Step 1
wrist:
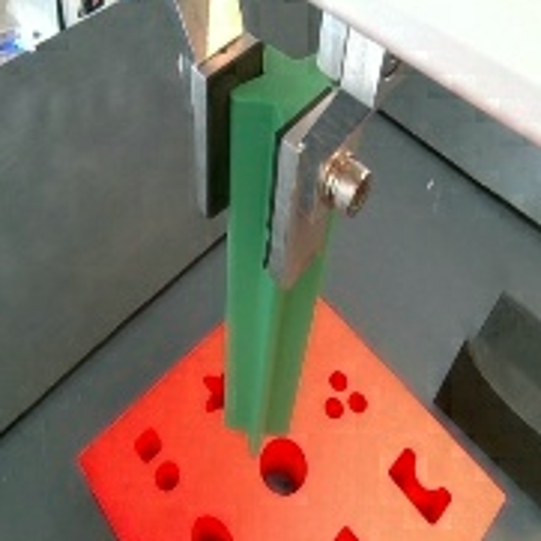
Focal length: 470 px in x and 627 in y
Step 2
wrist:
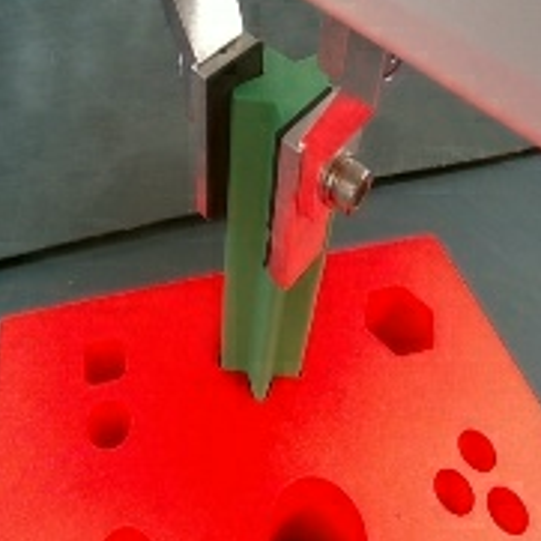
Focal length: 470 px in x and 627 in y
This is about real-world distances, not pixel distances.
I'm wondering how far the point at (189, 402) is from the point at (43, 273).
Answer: 15.4 centimeters
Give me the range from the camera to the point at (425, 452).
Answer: 19.2 centimeters
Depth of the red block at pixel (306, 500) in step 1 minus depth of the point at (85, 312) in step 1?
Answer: -9.6 centimeters
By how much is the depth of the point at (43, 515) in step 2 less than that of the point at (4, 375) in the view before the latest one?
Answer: 23.3 centimeters
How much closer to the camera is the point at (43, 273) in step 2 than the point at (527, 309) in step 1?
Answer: 21.9 centimeters
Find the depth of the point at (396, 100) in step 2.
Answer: 37.1 centimeters
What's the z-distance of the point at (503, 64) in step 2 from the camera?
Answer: 7.3 centimeters
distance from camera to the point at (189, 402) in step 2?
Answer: 19.2 centimeters
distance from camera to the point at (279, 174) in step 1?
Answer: 12.2 centimeters
